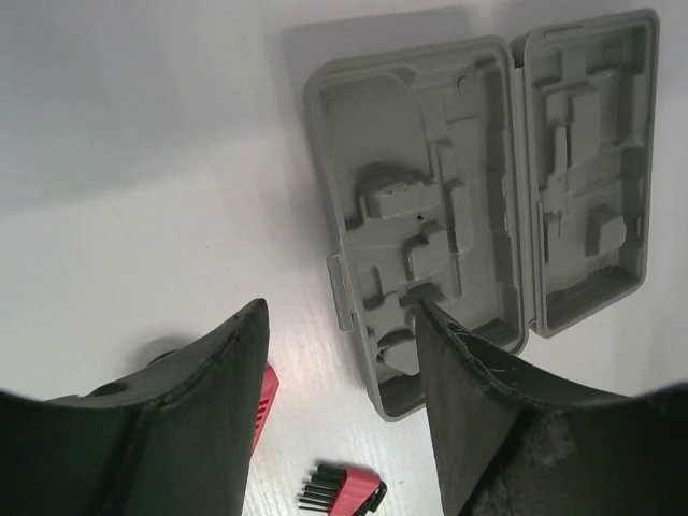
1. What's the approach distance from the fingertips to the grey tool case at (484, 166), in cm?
12.5cm
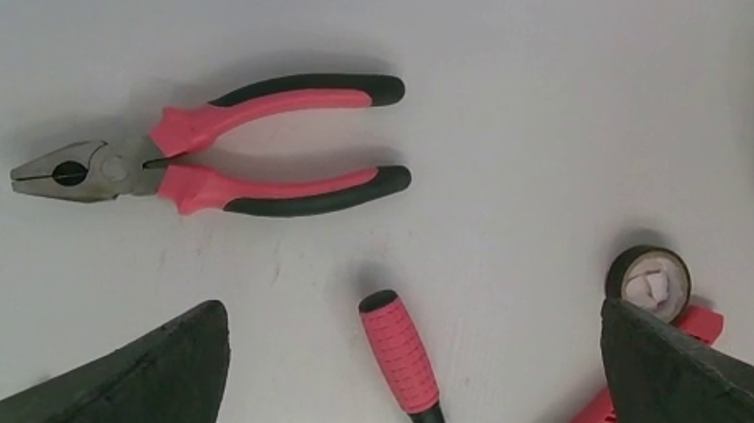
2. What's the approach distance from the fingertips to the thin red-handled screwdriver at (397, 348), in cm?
6.2cm
